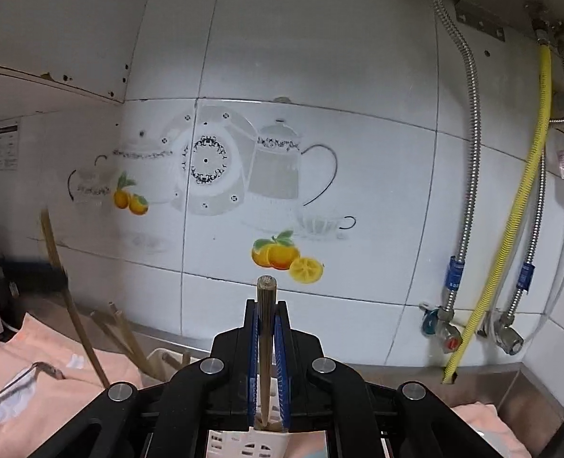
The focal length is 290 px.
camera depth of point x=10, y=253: 438 millimeters
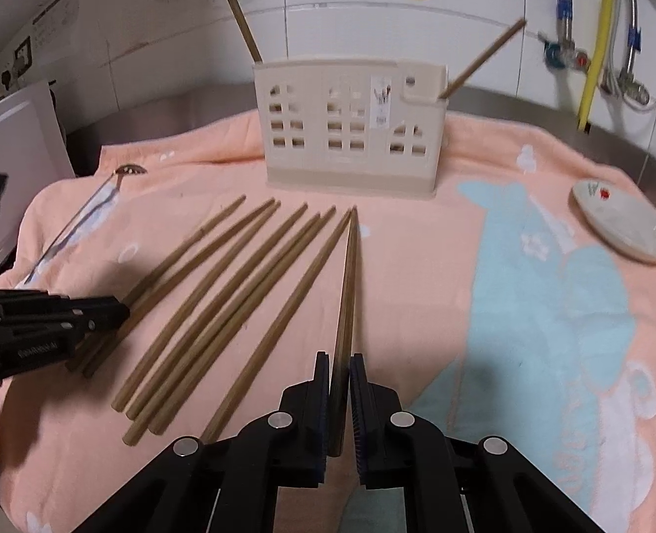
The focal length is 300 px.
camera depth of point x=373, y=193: 314 millimeters
